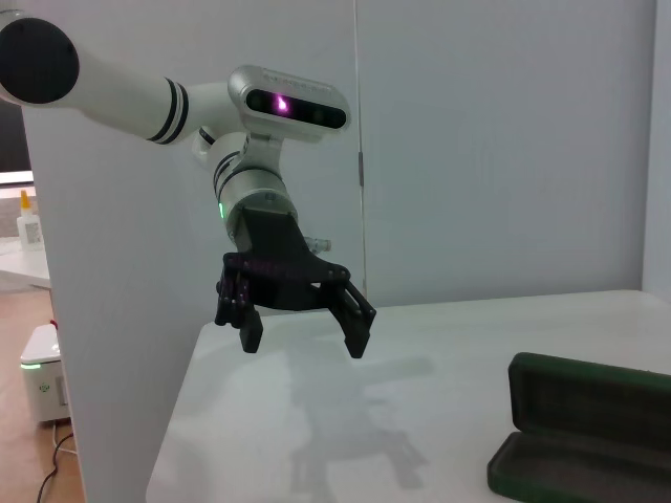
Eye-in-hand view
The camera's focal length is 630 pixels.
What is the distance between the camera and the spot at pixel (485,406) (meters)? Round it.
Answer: 0.56 m
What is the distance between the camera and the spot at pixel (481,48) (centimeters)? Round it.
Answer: 78 cm
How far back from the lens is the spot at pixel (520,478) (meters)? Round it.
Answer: 0.43 m
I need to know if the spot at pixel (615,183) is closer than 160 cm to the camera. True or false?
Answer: True
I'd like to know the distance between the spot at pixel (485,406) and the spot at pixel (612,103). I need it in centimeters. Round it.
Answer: 47 cm
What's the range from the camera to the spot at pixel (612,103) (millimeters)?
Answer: 822 mm
